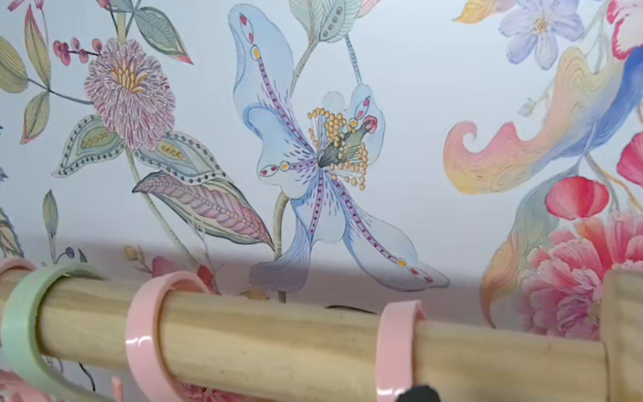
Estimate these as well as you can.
Range to the spot at pixel 339,66?
0.388 m
Is the spot at pixel 248,28 or the end pink hook at 397,341 the nearer one?
the end pink hook at 397,341
Would the spot at pixel 76,63 be farther from the viewpoint than the rail at 283,341?
yes
Guess how far the spot at pixel 462,298 is from the lens.
0.393 m
What's the as-the-crow-flies distance from the end pink hook at 397,341 to the rail at 283,341?
0.036 m
Say the depth of the spot at pixel 374,121.
0.386 m
How far is the spot at pixel 306,57 from me, looking through this camera?
0.400 m
